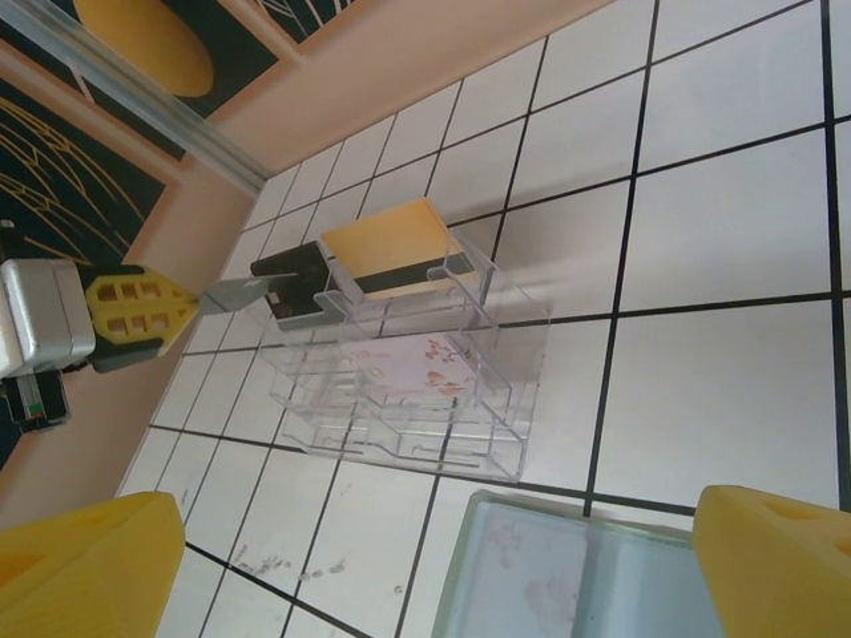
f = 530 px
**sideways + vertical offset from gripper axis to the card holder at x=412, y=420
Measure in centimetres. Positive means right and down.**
(-1.1, 14.7)

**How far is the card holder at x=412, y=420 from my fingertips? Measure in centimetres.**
26.8

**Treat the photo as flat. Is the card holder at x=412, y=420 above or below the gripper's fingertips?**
above

